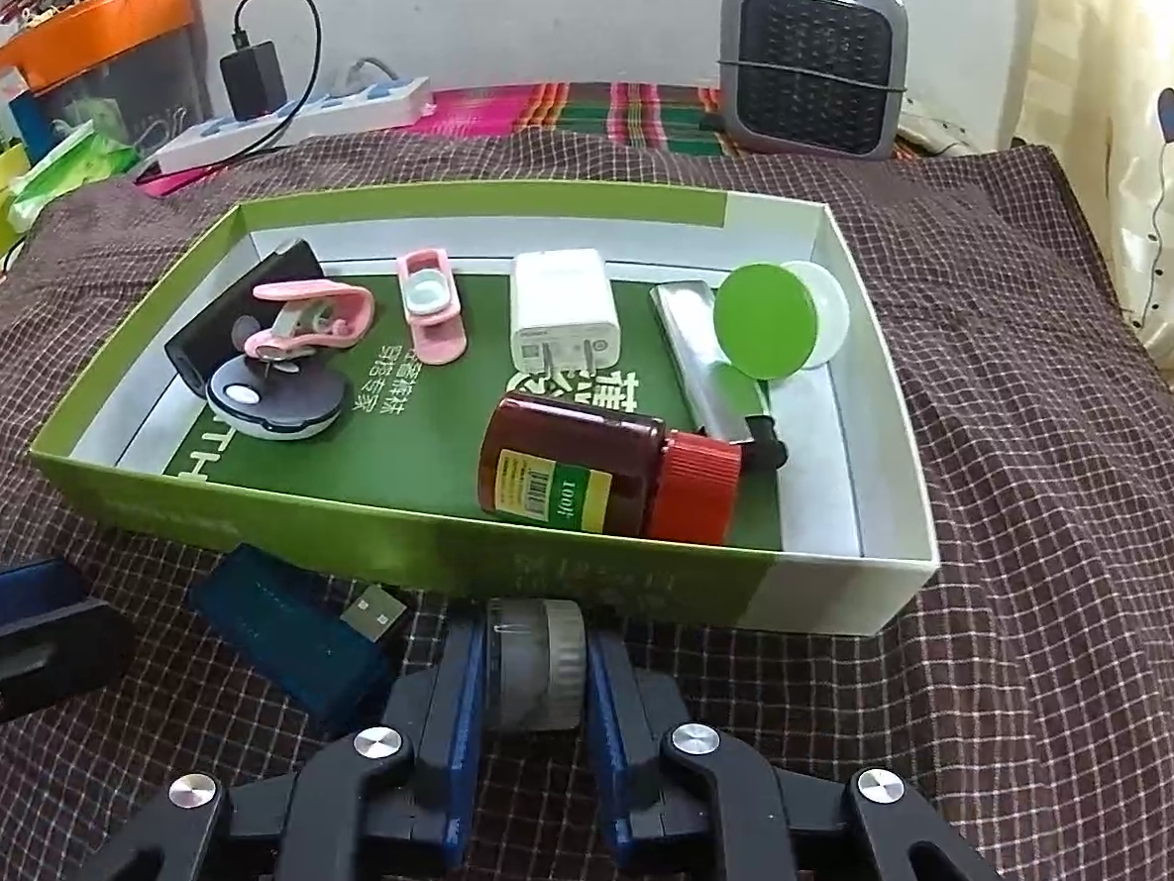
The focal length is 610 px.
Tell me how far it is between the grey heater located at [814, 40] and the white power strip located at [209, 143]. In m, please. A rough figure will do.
approx 0.47m

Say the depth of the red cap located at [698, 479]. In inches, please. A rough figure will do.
Around 5in.

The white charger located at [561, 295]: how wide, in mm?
Somewhere near 31mm.

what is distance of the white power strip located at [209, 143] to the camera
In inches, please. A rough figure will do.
Somewhere near 17in.

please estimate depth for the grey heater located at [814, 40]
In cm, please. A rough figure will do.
I'd estimate 26cm.

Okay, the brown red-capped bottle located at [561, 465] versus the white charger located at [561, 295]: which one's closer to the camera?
The brown red-capped bottle sits closer.

